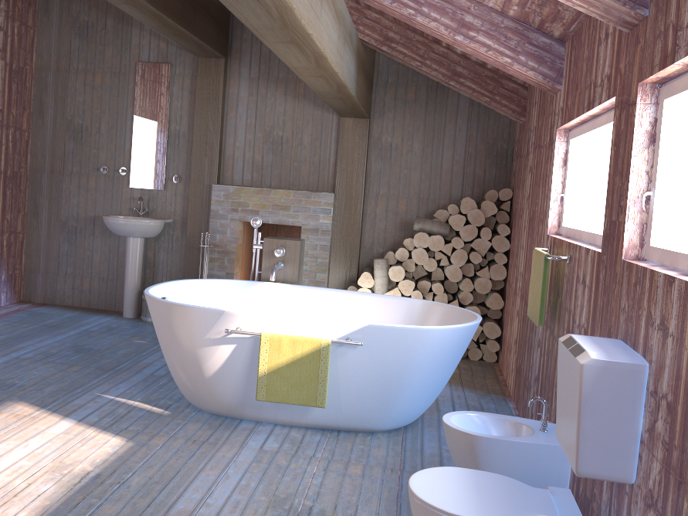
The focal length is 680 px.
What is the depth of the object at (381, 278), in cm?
574.0
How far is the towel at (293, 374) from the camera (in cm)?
355.6
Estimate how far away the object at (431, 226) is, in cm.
571.7
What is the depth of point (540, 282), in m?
3.410
